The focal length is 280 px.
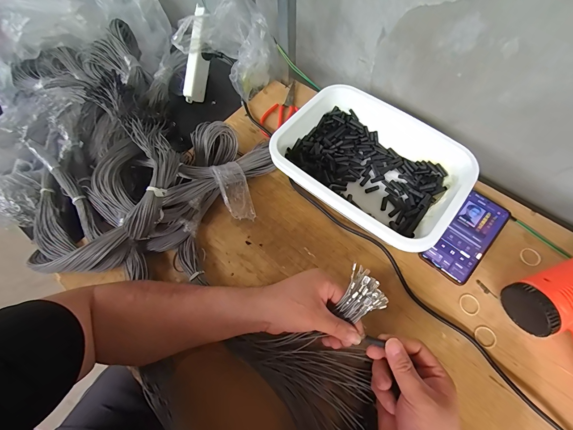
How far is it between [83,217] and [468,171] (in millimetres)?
651

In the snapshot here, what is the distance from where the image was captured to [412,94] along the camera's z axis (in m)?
0.553

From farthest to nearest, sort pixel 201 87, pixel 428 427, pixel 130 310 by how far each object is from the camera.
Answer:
1. pixel 201 87
2. pixel 130 310
3. pixel 428 427

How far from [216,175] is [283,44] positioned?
319mm

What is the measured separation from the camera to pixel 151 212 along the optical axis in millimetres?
401

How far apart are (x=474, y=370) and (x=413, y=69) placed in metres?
0.498

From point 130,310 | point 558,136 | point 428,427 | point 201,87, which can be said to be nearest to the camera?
point 428,427

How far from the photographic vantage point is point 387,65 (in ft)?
1.792

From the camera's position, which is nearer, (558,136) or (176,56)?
(558,136)

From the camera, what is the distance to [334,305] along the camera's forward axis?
1.180 ft

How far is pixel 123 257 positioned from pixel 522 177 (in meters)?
0.710

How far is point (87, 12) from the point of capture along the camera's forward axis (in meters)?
0.688

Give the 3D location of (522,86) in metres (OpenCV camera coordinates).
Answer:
(0.355, -0.193, 0.424)

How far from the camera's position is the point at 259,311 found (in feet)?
1.110

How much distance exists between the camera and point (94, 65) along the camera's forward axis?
2.314 feet

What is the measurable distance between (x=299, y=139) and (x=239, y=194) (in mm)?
158

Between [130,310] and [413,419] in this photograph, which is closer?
[413,419]

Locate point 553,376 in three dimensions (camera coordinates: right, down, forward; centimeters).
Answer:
(35.6, 21.5, 37.6)

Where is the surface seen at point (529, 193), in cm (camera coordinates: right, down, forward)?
(45.4, -4.0, 52.5)

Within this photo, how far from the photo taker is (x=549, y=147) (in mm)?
454

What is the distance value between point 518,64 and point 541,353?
1.347ft

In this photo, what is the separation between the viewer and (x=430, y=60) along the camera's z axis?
19.23 inches

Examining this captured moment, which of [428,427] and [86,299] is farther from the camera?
[86,299]
